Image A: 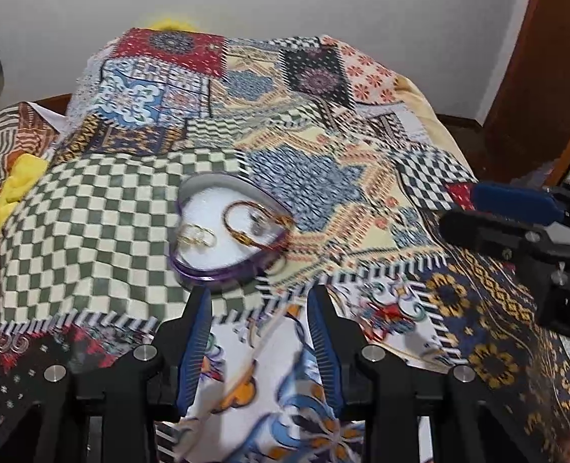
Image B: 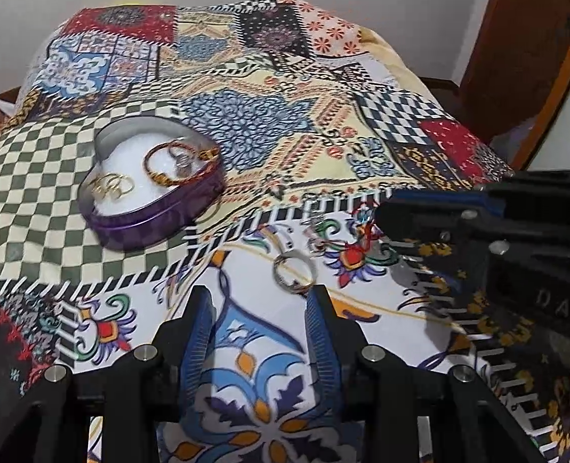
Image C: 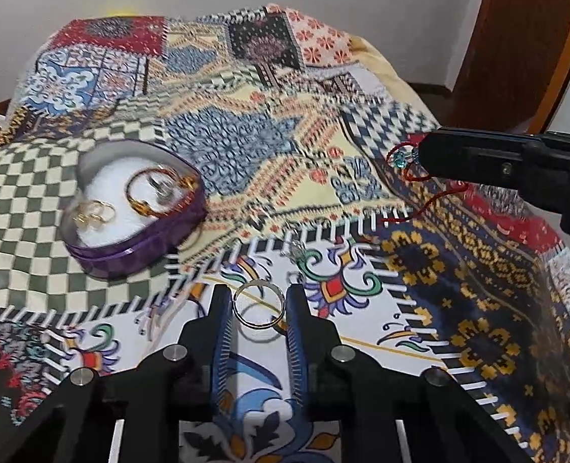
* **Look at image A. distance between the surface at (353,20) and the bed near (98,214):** 59.5 inches
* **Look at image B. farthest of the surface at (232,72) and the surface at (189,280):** the surface at (232,72)
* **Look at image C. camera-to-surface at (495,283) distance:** 6.8 inches
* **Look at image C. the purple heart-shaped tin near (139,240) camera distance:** 6.6 inches
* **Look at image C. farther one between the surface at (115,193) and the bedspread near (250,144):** the bedspread near (250,144)
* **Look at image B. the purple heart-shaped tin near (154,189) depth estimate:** 7.1 inches
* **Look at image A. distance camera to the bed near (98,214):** 9.4 inches
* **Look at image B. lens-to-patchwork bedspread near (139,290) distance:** 6.3 inches
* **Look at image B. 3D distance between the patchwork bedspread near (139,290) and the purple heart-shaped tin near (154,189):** 2.5 inches
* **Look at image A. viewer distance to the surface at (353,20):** 48.7 inches
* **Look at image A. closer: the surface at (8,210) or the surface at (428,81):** the surface at (8,210)
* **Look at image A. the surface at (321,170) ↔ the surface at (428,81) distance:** 68.7 inches
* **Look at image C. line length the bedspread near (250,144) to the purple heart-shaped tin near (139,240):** 5.6 inches
